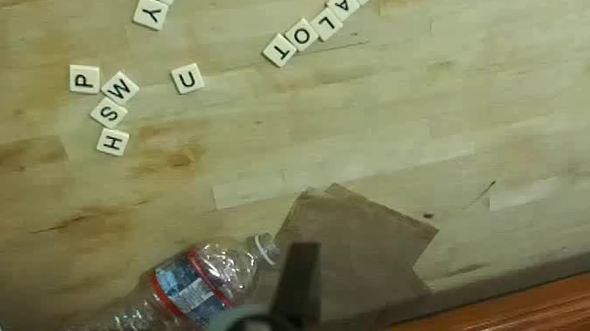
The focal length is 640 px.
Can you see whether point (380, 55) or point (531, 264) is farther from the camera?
In terms of distance to the camera, between point (380, 55) and point (531, 264) the larger belongs to point (531, 264).
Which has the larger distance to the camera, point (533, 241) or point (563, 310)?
In terms of distance to the camera, between point (533, 241) and point (563, 310) the larger belongs to point (533, 241).
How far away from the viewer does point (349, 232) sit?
Point (349, 232) is at a depth of 58.4 centimetres.
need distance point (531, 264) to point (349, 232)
A string stretched from point (531, 264) to point (349, 232) would measure 21.9 centimetres.
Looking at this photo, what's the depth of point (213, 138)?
Seen from the camera, point (213, 138) lies at a depth of 51.3 centimetres.
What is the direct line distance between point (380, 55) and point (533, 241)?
A string stretched from point (380, 55) to point (533, 241) would measure 27.8 centimetres.
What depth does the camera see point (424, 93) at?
The estimated depth of point (424, 93) from the camera is 53.2 centimetres.
